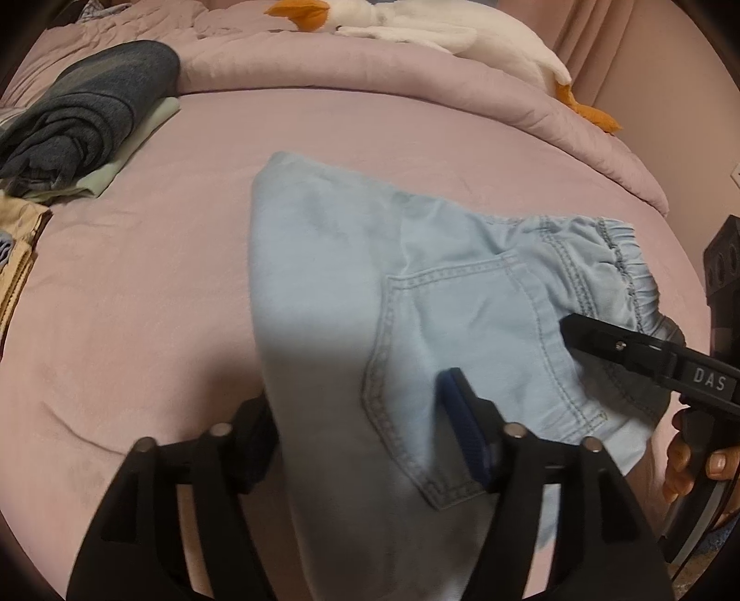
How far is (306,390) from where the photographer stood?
0.091 meters

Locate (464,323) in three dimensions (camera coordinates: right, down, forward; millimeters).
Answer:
(42, 10, 122)

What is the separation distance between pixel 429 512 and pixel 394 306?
3.29 inches

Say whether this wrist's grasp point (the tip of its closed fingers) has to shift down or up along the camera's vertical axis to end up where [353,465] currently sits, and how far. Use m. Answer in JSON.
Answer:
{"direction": "down", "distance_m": 0.020}

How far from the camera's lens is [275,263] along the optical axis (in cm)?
10.8

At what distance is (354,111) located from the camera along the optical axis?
0.262 metres

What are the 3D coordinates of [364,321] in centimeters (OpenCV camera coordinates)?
(-0.2, 0.8, 10.5)

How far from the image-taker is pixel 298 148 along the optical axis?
20.4cm

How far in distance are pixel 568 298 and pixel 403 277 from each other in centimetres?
10.0

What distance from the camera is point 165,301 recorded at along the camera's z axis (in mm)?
118

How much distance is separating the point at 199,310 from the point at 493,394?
141 millimetres

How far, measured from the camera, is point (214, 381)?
0.105 metres

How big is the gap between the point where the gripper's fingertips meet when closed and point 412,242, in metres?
0.067

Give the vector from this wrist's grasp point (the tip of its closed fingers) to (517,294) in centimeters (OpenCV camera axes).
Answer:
(7.6, -3.8, 0.2)

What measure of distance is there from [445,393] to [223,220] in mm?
154

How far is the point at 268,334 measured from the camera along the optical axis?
9.8cm

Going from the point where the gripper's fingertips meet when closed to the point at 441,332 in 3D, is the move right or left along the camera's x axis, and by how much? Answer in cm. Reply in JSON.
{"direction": "right", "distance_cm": 3.1}

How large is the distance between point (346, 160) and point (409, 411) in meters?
0.189

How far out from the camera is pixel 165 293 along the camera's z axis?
120 mm

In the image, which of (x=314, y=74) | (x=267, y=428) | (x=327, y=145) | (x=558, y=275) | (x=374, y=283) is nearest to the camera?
(x=267, y=428)

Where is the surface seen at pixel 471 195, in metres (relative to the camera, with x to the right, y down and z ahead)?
(0.084, -0.088, 0.213)

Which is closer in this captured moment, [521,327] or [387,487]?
[387,487]

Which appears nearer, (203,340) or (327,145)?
(203,340)

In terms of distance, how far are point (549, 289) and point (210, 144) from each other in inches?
11.06

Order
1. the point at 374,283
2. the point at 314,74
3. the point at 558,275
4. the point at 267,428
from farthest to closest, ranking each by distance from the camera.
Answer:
the point at 314,74
the point at 558,275
the point at 374,283
the point at 267,428

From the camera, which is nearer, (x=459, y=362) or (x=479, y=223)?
(x=459, y=362)

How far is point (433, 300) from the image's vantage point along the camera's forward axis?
0.123 metres
